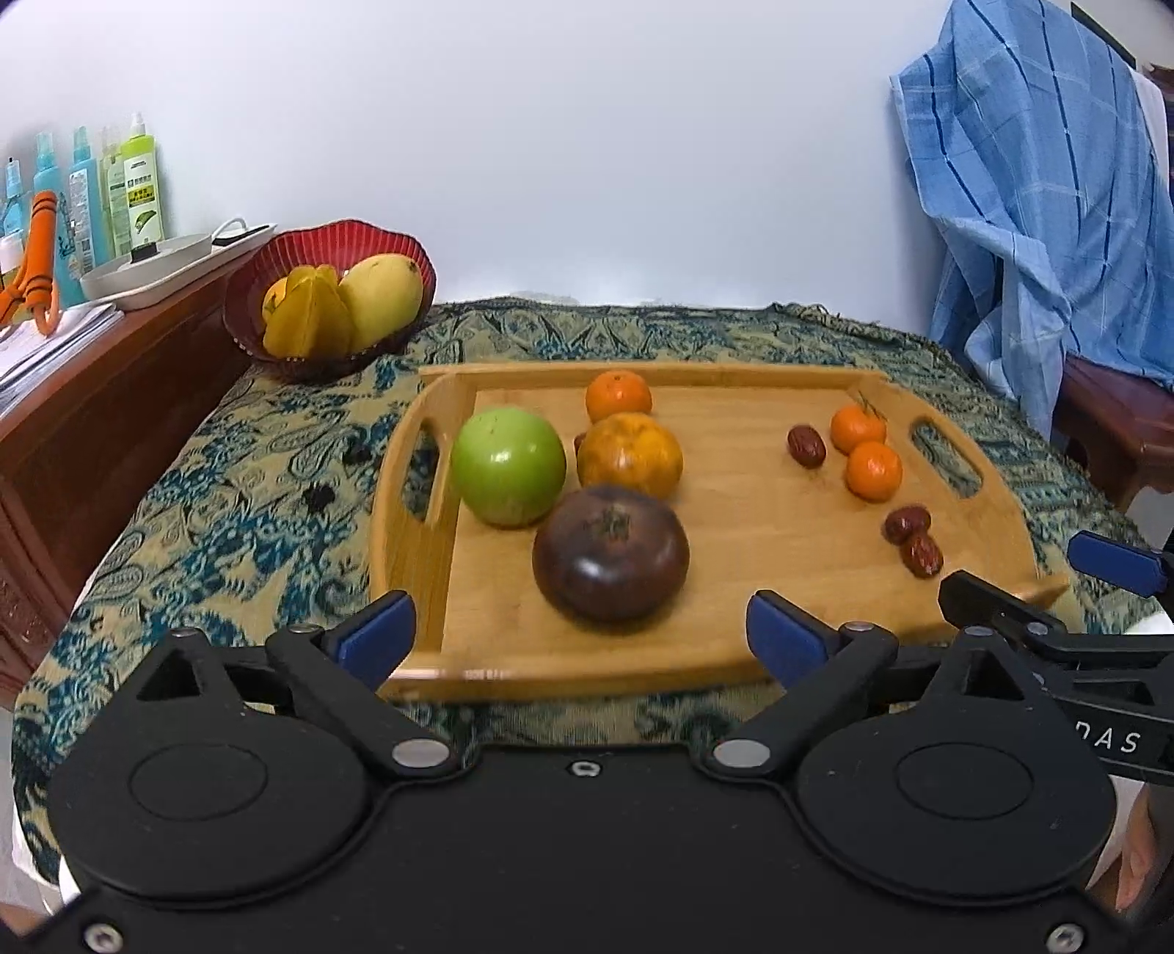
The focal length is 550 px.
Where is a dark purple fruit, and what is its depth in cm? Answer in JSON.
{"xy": [611, 552], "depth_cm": 20.8}
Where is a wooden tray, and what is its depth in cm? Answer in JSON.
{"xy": [715, 599], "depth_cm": 24.2}
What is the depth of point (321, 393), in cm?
42.8
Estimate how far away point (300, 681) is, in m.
0.07
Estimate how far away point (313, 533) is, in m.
0.28
